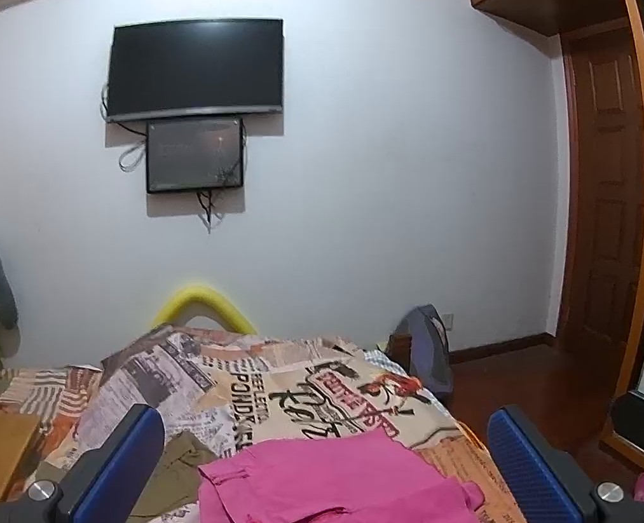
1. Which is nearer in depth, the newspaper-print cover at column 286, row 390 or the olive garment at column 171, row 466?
the olive garment
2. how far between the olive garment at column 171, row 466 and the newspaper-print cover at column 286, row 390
1.0 feet
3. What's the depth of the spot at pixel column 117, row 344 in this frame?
5.1 feet
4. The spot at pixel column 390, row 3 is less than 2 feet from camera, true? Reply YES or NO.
NO
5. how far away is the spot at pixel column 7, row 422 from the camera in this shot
2.1 feet
